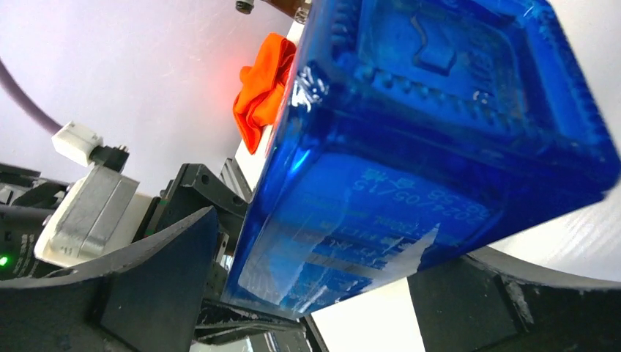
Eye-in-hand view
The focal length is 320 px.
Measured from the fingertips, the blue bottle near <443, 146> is 10.4 cm away.
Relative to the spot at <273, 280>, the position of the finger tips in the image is higher.
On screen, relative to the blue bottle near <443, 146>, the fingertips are lower.
